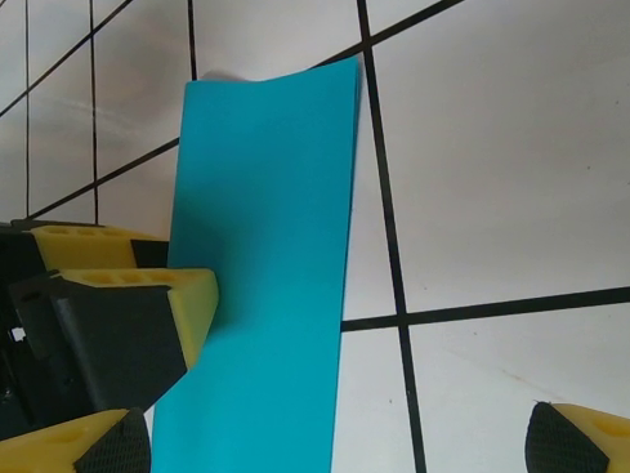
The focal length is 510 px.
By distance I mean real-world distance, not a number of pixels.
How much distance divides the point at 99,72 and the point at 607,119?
288 millimetres

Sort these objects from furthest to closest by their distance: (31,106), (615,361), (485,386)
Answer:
(31,106), (485,386), (615,361)

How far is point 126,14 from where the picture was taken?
301 millimetres

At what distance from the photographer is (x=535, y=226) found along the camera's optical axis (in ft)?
0.468

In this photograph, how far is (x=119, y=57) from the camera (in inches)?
11.92

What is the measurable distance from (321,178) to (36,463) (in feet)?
0.462

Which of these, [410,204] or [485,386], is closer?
[485,386]

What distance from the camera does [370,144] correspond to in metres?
0.182

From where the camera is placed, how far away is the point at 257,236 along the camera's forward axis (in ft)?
0.695

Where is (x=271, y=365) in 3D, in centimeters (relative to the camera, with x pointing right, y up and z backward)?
(-1.7, -5.2, -20.4)

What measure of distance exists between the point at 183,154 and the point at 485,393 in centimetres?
16.9

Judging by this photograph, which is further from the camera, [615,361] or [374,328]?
[374,328]

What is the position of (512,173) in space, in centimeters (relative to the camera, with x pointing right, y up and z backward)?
(5.8, 1.9, -14.8)

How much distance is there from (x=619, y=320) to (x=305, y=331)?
0.106 metres

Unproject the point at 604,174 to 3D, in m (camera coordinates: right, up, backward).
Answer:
(0.077, 0.016, -0.132)

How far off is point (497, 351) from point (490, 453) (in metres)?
0.030

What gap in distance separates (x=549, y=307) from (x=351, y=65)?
0.110 m

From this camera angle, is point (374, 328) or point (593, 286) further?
point (374, 328)

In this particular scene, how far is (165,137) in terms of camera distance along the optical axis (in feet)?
0.869

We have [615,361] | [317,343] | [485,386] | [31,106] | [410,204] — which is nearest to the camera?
[615,361]

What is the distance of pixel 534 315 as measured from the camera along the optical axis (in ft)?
0.462

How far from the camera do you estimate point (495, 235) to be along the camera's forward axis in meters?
0.150

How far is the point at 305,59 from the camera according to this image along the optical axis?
0.205m
